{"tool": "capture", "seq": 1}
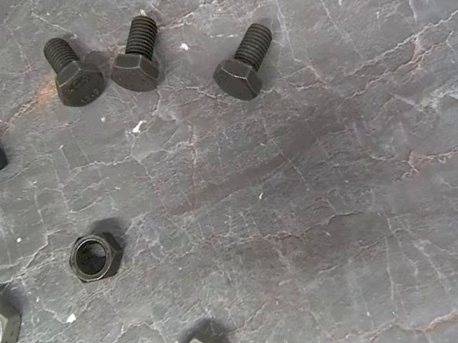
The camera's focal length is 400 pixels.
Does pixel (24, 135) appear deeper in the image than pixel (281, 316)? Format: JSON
{"estimate": true}
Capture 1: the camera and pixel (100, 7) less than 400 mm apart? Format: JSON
{"estimate": true}
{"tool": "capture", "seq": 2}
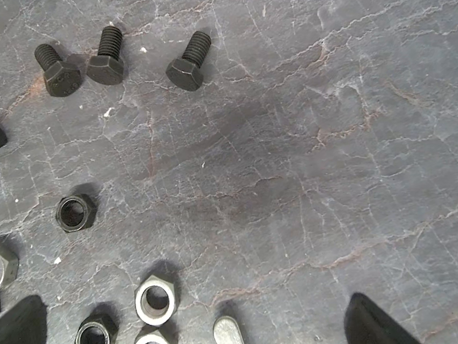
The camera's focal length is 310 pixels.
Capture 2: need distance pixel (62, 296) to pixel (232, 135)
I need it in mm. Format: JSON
{"estimate_mm": 143}
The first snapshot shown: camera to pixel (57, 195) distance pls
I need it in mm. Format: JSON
{"estimate_mm": 214}
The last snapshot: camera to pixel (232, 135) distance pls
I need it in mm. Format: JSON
{"estimate_mm": 201}
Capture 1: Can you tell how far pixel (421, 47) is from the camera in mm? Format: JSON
{"estimate_mm": 197}
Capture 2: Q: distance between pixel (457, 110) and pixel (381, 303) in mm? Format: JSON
{"estimate_mm": 119}
